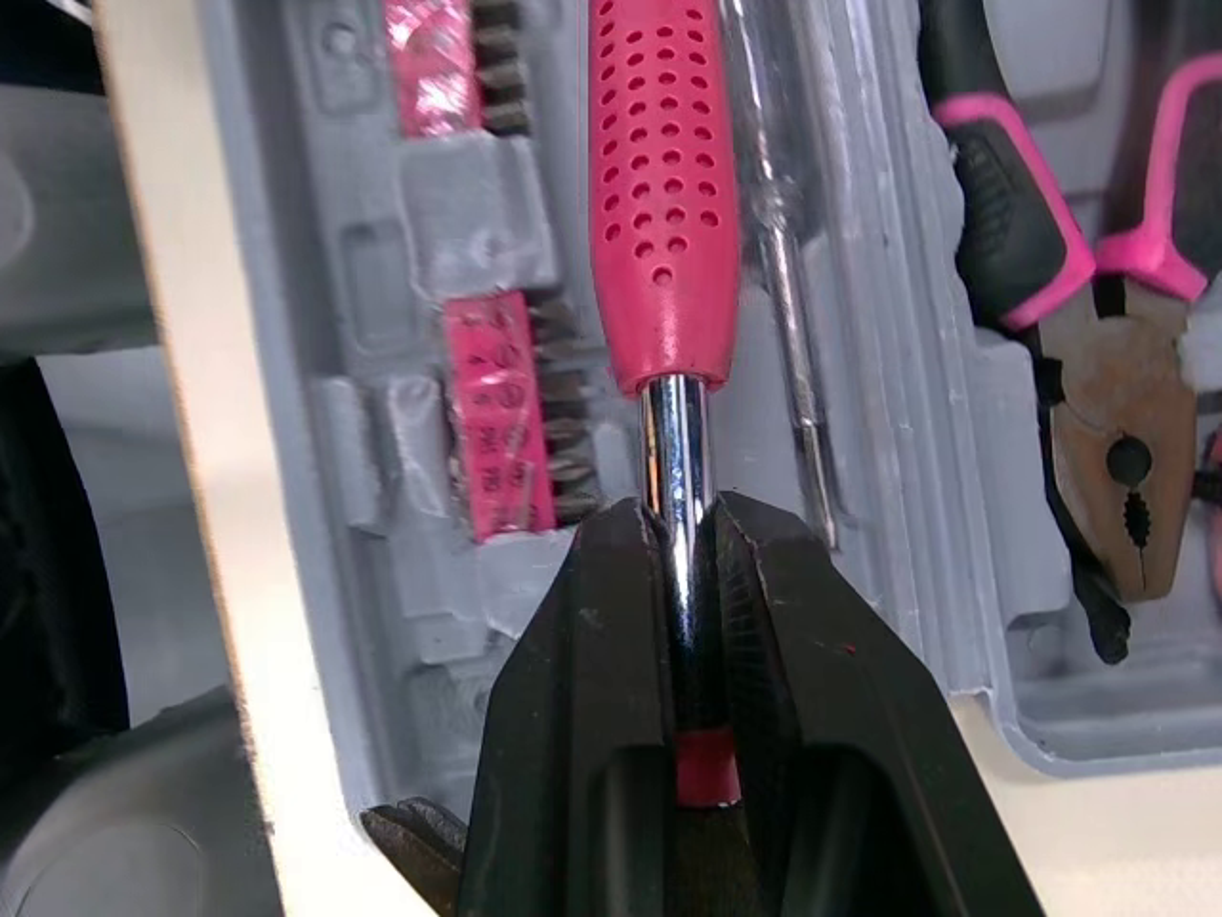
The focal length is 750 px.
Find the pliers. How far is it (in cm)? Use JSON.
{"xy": [1100, 316], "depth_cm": 13.8}
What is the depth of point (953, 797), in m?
0.056
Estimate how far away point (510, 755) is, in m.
0.060
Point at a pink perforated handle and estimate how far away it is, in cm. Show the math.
Pixel: (663, 195)
Opposite edges: (590, 198), (735, 193)
Apparent size = sqrt((735 - 590)^2 + (198 - 193)^2) = 145 px
True size ≈ 2.1 cm
Depth = focal length * true size / apparent size = 750 * 2.1 / 145 = 10.9 cm
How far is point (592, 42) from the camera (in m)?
0.118
